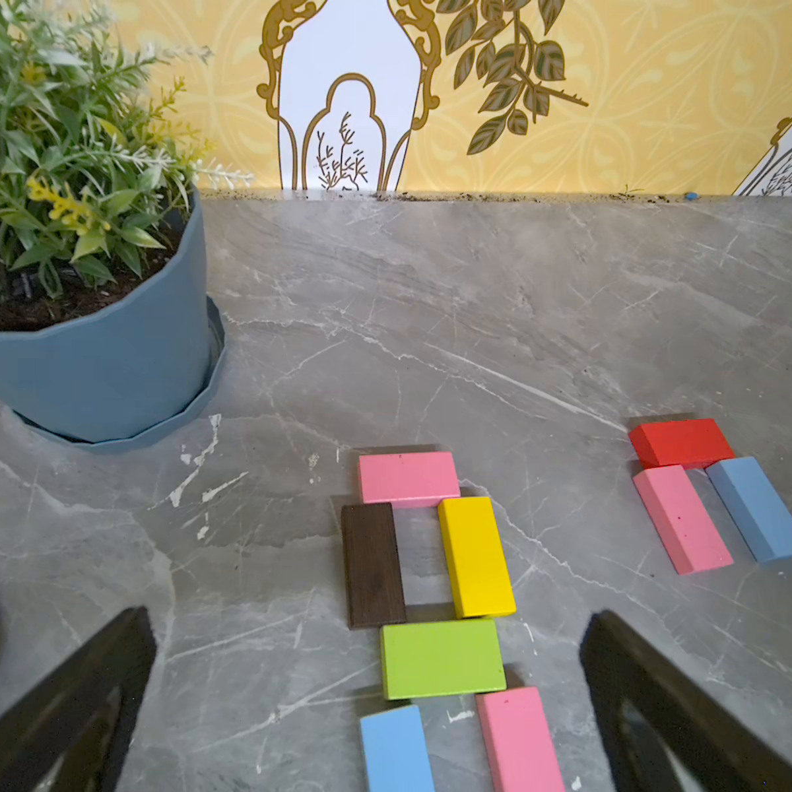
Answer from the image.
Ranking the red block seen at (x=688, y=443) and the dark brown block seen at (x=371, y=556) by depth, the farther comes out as the red block.
